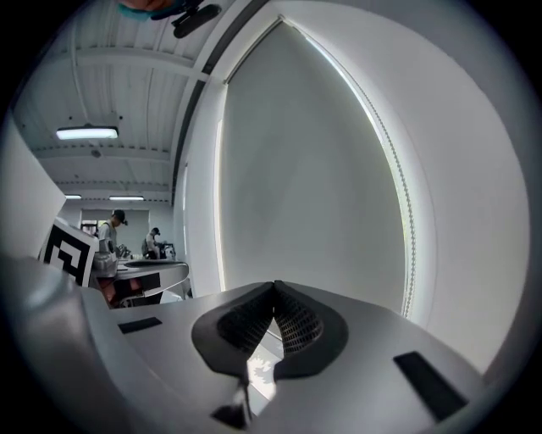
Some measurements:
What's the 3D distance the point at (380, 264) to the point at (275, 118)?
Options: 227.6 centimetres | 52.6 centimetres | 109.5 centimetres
52.6 centimetres
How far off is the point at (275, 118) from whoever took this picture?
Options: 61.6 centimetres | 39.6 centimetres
39.6 centimetres
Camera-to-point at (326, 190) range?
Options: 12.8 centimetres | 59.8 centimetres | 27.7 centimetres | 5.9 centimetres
27.7 centimetres
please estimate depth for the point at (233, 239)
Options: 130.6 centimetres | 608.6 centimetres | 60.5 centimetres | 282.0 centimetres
60.5 centimetres
